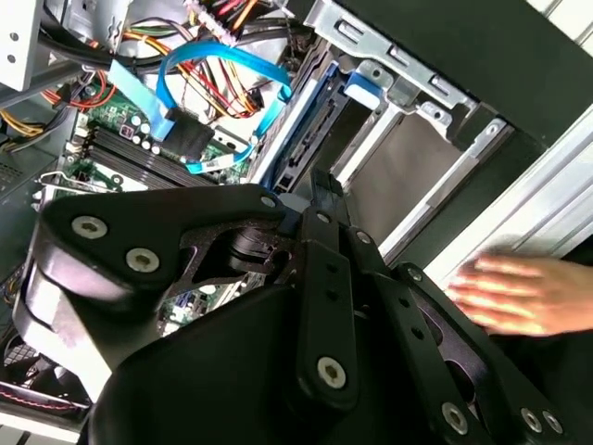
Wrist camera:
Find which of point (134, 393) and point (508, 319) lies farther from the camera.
That would be point (508, 319).

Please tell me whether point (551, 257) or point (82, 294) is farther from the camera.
Point (551, 257), I'd say.

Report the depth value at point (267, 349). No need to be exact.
3 inches, roughly.

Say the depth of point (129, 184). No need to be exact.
The depth is 14 inches.

